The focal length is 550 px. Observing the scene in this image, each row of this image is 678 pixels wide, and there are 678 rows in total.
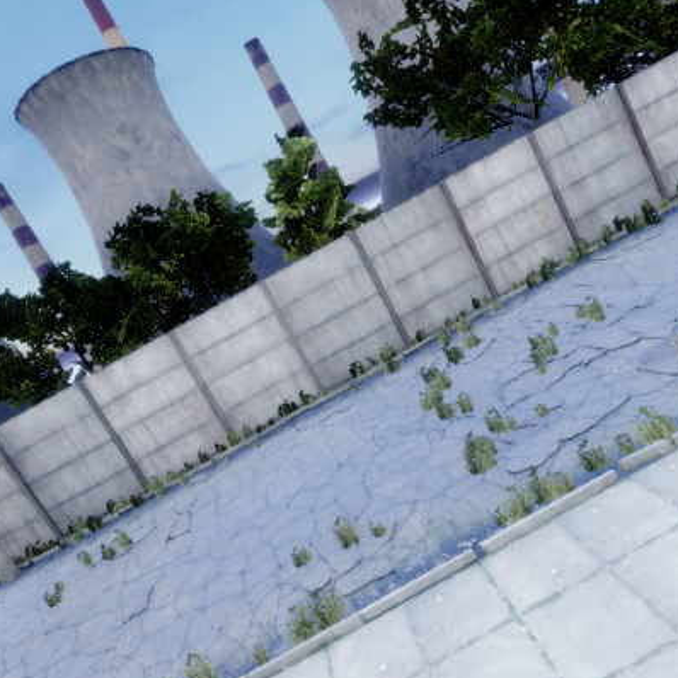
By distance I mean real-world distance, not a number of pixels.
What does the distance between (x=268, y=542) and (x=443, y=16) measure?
63.3 feet

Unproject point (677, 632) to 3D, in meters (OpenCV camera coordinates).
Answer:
(2.71, 2.36, 4.50)

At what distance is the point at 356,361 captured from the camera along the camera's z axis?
51.2ft

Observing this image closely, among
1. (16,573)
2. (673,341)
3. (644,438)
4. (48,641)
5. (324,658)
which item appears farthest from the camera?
(16,573)

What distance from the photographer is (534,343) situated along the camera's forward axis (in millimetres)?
11056

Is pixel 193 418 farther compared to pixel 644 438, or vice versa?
pixel 193 418

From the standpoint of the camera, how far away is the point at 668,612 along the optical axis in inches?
185

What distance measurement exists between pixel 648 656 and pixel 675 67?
16948 millimetres

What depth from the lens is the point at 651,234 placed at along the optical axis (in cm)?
1433

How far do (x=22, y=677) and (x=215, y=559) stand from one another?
12.2 feet

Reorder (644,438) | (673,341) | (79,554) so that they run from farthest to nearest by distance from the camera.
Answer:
(79,554), (673,341), (644,438)

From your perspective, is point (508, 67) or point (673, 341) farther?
point (508, 67)

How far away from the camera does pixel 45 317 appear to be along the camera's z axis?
1719 cm

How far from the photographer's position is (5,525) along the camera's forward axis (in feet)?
50.3

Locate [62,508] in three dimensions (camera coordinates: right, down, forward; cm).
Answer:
(-804, 491, 1553)

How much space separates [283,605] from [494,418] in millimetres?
4133

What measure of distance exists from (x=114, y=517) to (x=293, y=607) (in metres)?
10.1

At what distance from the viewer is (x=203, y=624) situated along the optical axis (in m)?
7.95

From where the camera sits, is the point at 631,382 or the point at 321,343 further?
the point at 321,343

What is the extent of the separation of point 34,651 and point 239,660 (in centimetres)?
555

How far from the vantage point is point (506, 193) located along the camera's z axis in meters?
15.8

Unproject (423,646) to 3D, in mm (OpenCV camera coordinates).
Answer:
(848, 3137, 5617)

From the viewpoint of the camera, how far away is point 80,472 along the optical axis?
608 inches
